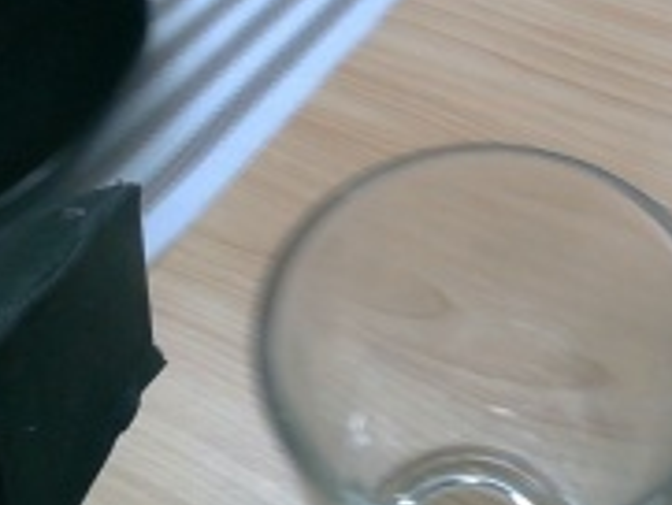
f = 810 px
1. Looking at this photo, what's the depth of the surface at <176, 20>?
33.4 centimetres
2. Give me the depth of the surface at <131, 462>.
21.7 centimetres
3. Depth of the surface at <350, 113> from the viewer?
29.0 centimetres
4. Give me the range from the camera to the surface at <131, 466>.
21.7 centimetres
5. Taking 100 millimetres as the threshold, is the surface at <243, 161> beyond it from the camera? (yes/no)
yes
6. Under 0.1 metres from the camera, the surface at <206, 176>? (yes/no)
no
